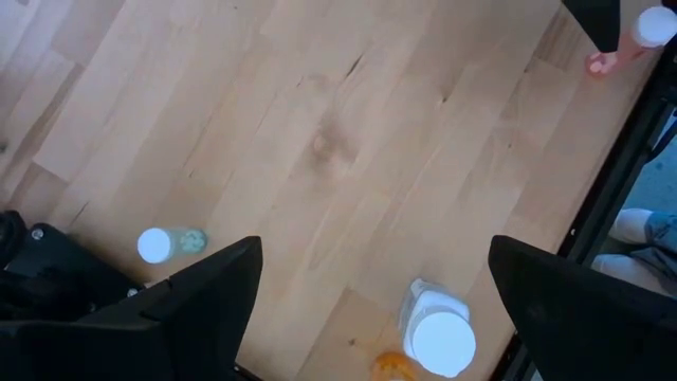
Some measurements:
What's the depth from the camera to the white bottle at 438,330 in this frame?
It's about 214 mm away.
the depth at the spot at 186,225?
Looks like 320 mm.
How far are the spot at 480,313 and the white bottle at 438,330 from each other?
About 100 mm, straight-line.
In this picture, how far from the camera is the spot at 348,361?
298 mm.
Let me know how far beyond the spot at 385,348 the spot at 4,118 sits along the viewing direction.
Looks like 48 mm.
